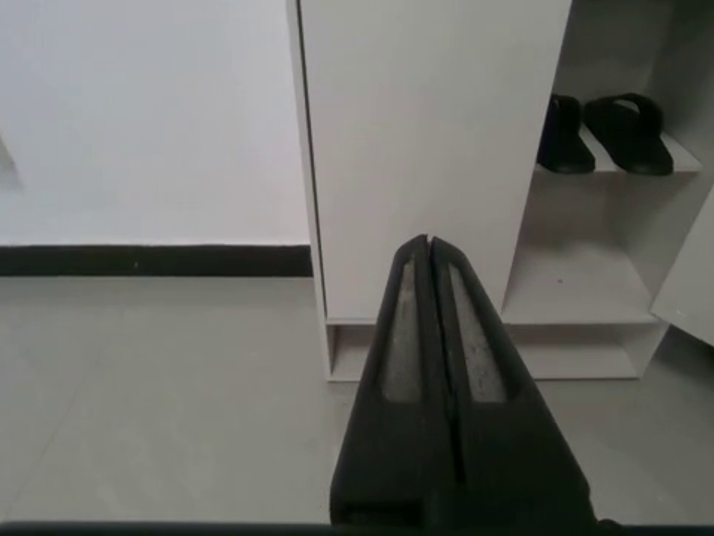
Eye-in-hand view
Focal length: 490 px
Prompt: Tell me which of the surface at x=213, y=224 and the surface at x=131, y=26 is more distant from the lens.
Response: The surface at x=213, y=224.

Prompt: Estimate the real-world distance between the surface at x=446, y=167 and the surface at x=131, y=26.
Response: 47.6 cm.

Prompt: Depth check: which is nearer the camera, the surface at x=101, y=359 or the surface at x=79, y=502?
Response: The surface at x=79, y=502.

